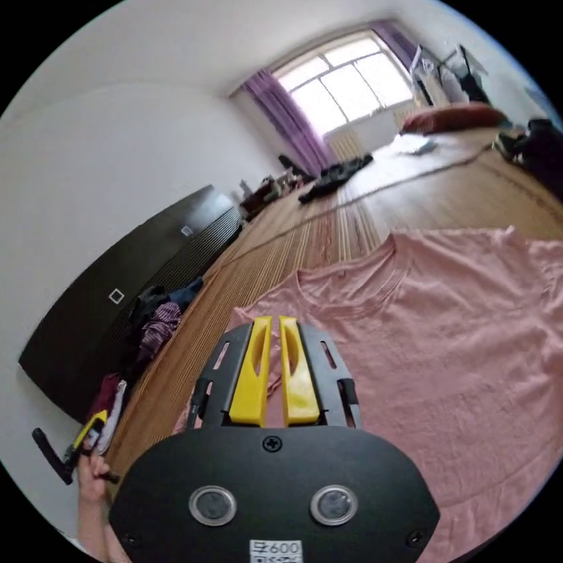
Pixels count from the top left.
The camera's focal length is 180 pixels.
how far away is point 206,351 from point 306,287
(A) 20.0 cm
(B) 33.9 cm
B
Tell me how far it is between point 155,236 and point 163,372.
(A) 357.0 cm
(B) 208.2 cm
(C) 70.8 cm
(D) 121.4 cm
D
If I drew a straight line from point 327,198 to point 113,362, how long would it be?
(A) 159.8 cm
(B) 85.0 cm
A
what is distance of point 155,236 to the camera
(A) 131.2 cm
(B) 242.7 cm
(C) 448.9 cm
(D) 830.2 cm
A
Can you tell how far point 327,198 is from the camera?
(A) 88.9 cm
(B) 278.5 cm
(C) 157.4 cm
A
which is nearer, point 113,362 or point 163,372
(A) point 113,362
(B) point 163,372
B
